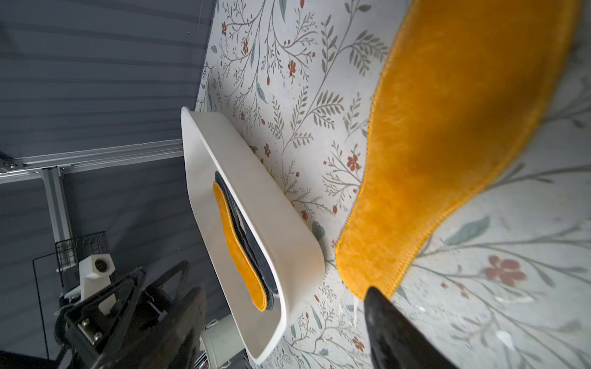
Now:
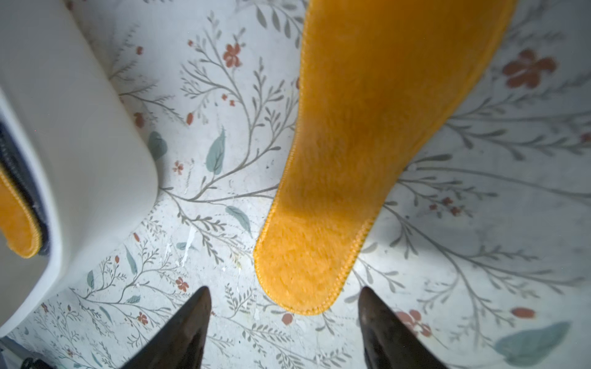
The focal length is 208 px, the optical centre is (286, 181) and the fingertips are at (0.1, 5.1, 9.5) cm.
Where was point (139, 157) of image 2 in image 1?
[310, 242]
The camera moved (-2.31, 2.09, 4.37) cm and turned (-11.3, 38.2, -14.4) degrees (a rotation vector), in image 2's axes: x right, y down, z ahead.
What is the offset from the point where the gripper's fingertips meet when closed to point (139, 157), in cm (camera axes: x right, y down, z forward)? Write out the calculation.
Match in image 1: (310, 242)
Lens distortion: small, but non-square pixels can throw off triangulation
Estimated depth ~ 14.8 cm
Right of the camera = (x - centre x) * depth / focal length = (139 - 286) * 14.8 / 208 = -10.5 cm
Down from the camera = (y - centre y) * depth / focal length = (157 - 181) * 14.8 / 208 = -1.7 cm
From the fingertips = (right, down, depth) - fingertips = (-10.5, -1.7, 14.8) - (0.1, 5.1, 9.5) = (-10.6, -6.8, 5.3) cm
Between the fingers? no
